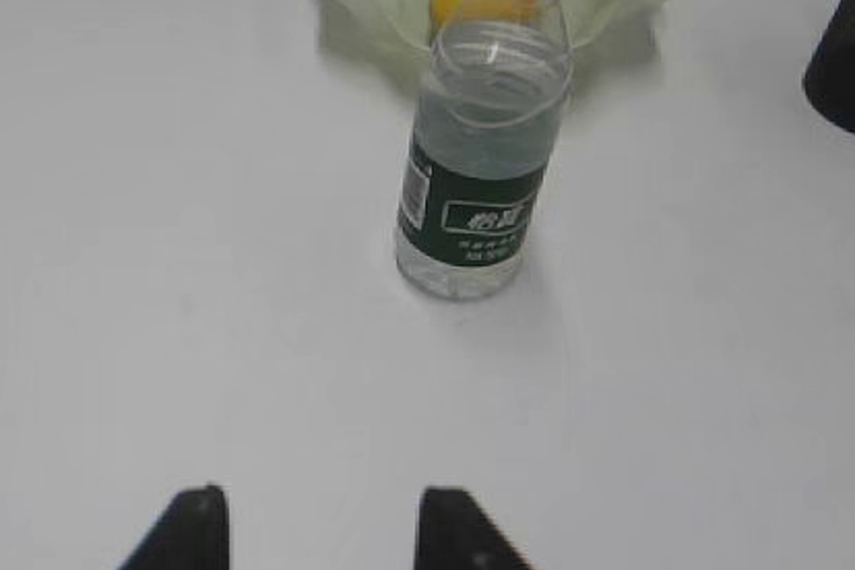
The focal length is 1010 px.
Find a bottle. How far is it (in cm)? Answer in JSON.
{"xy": [492, 98], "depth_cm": 37.6}
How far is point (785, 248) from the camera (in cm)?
48.5
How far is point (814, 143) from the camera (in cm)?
53.8
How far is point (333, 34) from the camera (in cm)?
59.3
